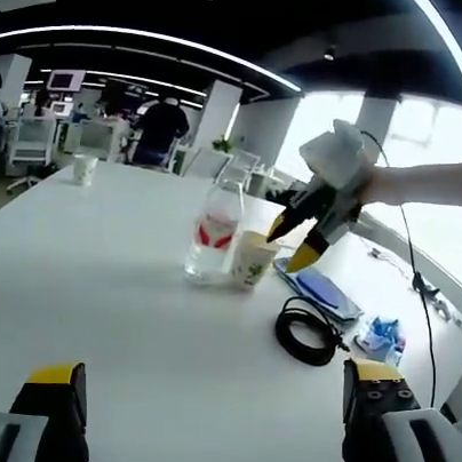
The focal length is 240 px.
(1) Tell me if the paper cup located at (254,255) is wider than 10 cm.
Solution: no
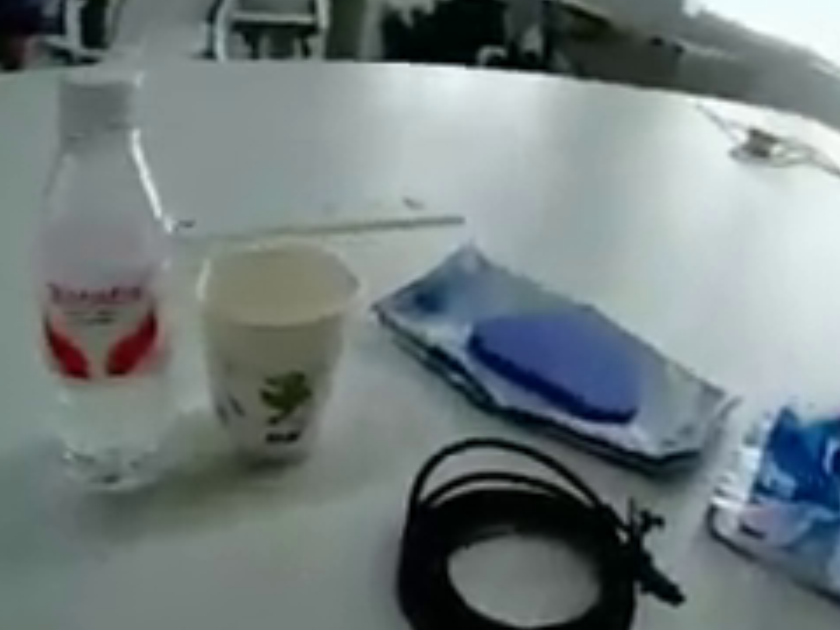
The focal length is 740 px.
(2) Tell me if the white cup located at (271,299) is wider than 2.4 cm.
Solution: yes
